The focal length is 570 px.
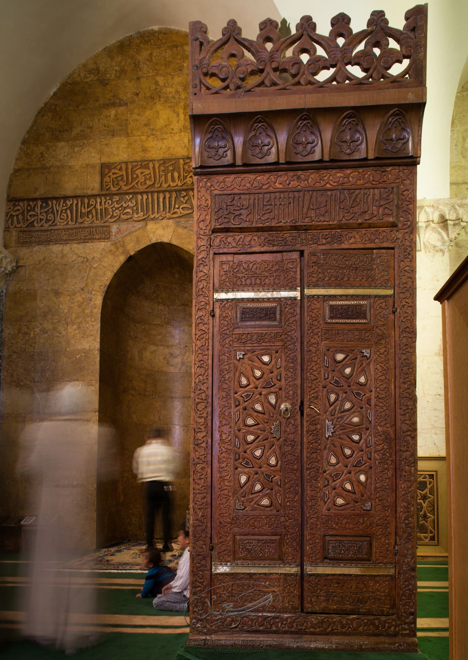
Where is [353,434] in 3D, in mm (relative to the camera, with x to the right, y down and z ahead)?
(700, 615, 3326)

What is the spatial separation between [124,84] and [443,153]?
13.0 ft

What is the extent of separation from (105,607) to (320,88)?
12.2 ft

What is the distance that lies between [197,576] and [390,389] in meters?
1.56

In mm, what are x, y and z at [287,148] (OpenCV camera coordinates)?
(331, -1112, 3482)

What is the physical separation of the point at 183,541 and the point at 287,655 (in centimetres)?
148

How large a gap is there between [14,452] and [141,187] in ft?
11.5

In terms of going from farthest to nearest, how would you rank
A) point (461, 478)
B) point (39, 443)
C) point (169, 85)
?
point (169, 85)
point (39, 443)
point (461, 478)

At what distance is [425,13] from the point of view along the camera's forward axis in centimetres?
333

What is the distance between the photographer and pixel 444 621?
3676 millimetres

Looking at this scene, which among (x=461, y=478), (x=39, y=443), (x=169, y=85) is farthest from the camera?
(x=169, y=85)

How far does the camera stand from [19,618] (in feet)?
12.0

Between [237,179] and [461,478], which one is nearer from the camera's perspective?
[461,478]

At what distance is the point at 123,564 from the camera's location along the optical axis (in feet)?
18.3

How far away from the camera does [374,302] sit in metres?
3.39

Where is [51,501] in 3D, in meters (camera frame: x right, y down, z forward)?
(-1.02, 0.96, 3.15)

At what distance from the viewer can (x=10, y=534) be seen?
6.32 m

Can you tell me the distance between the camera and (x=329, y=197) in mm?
3467

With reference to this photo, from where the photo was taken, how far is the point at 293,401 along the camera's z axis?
11.1 feet

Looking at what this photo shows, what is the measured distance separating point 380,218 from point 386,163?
0.34 m

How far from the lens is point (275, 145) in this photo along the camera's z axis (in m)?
3.50

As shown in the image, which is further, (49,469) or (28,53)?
(28,53)

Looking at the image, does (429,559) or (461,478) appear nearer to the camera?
(461,478)
